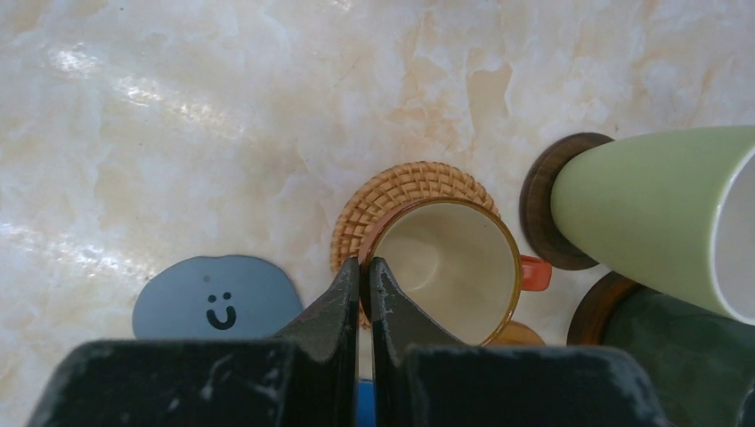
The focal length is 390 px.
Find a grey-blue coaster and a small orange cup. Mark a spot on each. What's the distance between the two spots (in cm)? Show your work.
Grey-blue coaster: pixel (215, 298), depth ≈ 20.2 cm
Small orange cup: pixel (444, 242), depth ≈ 17.8 cm
Gap in the image plane ≈ 12.0 cm
Depth gap = 20.2 - 17.8 = 2.4 cm
Total distance = √(gap in the image plane² + depth gap²) = √(12.0² + 2.4²) = 12.2 cm
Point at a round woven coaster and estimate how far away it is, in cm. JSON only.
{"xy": [418, 180], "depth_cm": 21.7}
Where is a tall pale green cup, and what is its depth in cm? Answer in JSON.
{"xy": [653, 193], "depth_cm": 16.4}
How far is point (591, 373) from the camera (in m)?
0.032
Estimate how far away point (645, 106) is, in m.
0.254
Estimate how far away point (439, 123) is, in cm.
22.0
